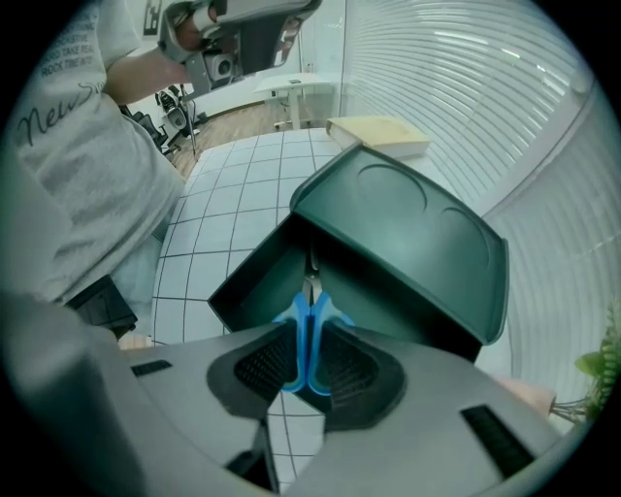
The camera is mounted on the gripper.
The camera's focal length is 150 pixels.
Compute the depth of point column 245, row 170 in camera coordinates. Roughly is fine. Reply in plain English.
In camera coordinates, point column 245, row 170 has a depth of 26 centimeters.
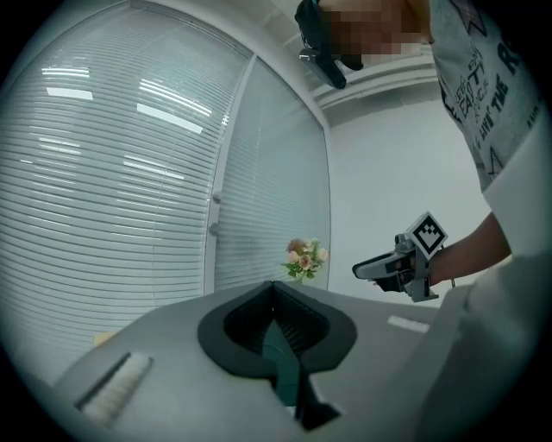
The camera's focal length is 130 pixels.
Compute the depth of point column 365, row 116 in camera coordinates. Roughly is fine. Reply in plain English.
In camera coordinates, point column 365, row 116 has a depth of 128 centimeters.
